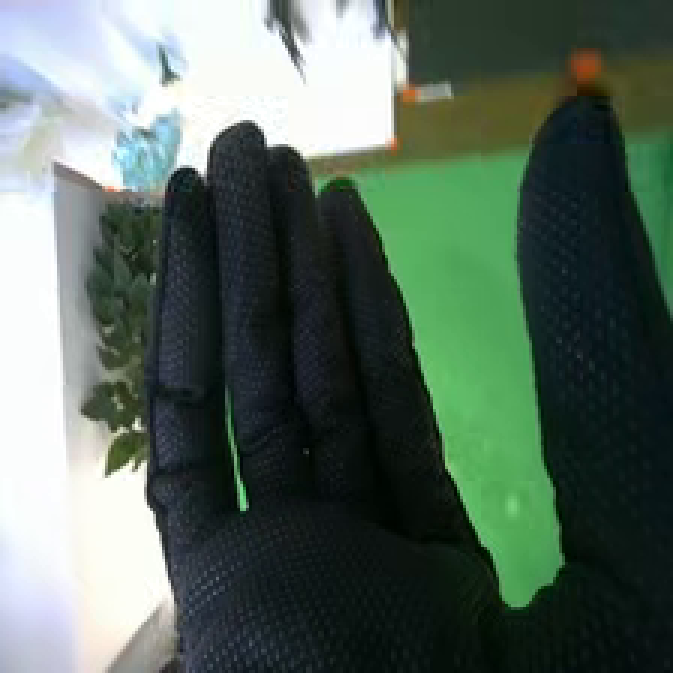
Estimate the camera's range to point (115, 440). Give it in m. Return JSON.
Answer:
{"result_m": 2.785}
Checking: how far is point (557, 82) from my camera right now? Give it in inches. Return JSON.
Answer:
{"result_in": 9.5}
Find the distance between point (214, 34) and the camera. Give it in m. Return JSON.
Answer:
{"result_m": 0.178}
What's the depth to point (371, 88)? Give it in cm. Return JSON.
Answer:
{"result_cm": 23.8}
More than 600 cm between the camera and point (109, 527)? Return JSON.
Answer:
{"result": false}
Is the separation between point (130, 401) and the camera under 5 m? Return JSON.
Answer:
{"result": true}
